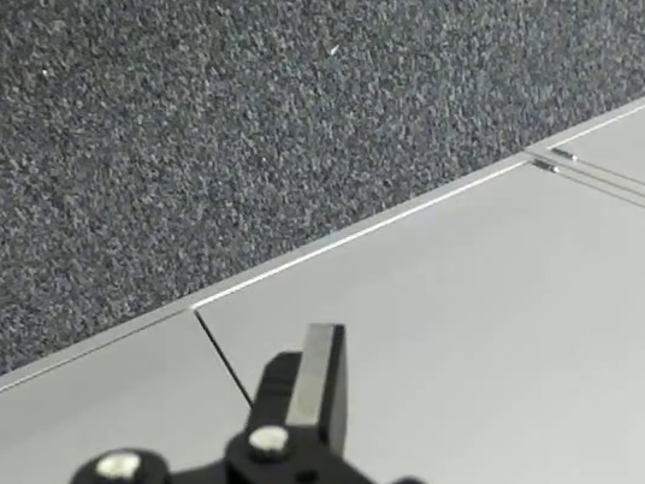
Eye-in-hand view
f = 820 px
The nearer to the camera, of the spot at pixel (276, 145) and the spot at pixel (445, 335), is the spot at pixel (445, 335).
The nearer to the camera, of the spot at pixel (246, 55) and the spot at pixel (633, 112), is the spot at pixel (246, 55).
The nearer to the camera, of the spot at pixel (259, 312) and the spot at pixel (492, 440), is the spot at pixel (492, 440).
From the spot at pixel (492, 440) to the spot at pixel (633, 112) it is 89 cm.
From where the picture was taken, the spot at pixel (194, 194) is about 128 cm away.
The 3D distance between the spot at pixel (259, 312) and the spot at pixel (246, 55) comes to 38 cm.
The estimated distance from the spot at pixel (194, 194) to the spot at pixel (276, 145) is 15 cm.
